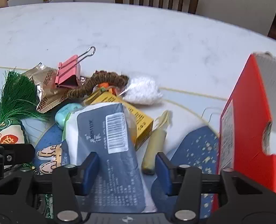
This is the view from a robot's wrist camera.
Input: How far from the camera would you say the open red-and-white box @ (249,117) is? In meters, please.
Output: 0.157 meters or so.
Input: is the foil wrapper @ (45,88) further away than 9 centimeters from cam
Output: yes
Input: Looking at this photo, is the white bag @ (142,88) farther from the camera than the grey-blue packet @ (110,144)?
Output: yes
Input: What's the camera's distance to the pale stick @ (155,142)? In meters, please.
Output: I'd estimate 0.211 meters.
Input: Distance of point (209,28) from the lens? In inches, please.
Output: Maybe 16.8 inches.
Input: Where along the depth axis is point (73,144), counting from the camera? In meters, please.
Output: About 0.170 meters.
